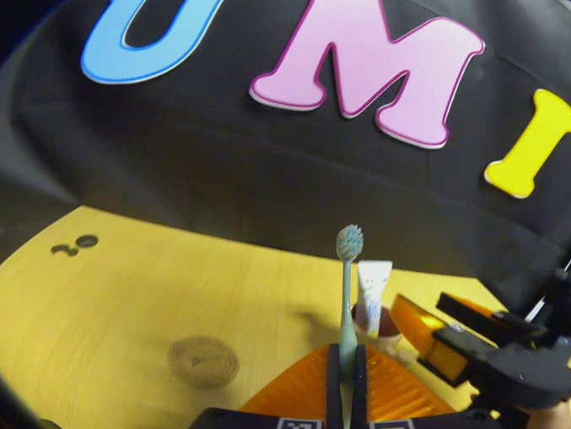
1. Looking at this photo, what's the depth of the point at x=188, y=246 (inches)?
21.4 inches
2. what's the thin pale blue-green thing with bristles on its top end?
a toothbrush
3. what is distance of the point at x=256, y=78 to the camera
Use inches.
14.9 inches
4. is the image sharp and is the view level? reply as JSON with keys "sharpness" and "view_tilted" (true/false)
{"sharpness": "slightly soft", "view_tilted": true}
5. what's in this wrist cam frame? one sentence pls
A gripper with orange fingers is holding a toothbrush upright over a light wooden table, with a small white tube standing in a holder, a round brown disc on the table, and colourful letters on a black backdrop behind.
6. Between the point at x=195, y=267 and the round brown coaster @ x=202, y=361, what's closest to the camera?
the round brown coaster @ x=202, y=361
